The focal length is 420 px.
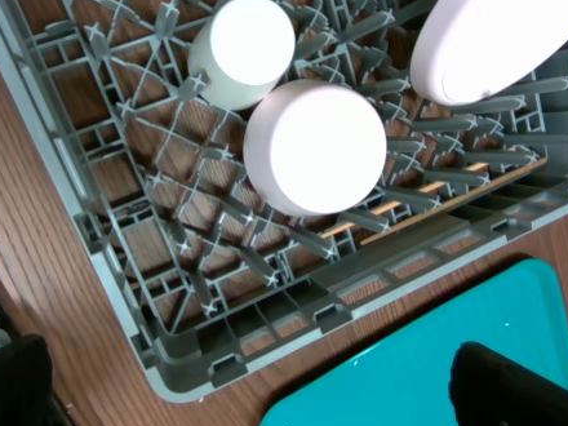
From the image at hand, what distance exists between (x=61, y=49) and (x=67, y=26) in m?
0.02

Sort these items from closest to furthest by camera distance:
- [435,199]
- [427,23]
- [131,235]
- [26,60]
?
1. [26,60]
2. [427,23]
3. [131,235]
4. [435,199]

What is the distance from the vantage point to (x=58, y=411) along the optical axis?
0.37m

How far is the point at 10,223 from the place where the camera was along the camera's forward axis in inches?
13.51

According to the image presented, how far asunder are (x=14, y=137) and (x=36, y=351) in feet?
1.03

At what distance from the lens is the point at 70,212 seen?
0.26 metres

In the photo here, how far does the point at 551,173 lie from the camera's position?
18.84 inches

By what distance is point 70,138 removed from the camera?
31.4cm

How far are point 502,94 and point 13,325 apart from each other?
514 mm

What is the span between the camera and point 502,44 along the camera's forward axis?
339 mm

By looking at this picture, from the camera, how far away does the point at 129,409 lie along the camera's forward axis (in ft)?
1.33

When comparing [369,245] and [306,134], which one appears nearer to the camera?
[306,134]

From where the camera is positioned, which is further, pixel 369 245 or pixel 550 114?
pixel 550 114

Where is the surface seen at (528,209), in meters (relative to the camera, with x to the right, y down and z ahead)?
(0.234, -0.003, 0.419)

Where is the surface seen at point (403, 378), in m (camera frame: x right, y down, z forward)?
(0.140, 0.196, 0.506)

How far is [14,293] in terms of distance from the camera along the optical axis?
0.35 m

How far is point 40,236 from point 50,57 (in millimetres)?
152

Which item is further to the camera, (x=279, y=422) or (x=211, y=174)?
(x=279, y=422)

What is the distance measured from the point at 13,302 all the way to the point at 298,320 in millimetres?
254

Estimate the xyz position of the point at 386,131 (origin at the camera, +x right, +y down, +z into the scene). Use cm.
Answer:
(10.3, -8.3, 43.5)

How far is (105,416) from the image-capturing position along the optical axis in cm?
40.0

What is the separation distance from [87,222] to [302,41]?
9.58 inches

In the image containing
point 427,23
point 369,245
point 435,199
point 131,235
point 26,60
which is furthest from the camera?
point 369,245
